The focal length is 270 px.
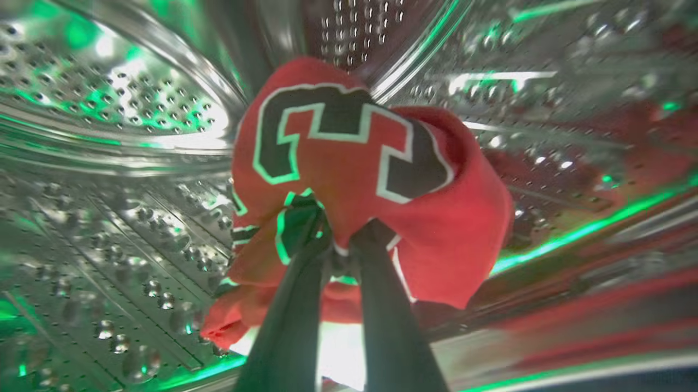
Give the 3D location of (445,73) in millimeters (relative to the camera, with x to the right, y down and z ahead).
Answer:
(107, -127, 290)

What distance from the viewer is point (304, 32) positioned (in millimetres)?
257

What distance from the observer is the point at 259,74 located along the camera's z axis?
0.281 m

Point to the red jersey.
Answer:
(354, 179)

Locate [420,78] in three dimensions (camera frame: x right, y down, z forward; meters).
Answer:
(0.083, -0.128, 0.307)

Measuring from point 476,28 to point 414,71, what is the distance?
7.2 cm

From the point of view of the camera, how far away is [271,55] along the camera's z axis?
0.268m

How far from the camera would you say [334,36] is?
26.8 centimetres

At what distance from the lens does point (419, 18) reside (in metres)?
0.273

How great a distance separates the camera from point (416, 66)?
30.5 cm

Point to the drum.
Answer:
(108, 98)

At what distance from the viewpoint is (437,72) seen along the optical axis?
0.967 feet

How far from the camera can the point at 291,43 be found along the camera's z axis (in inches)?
10.34
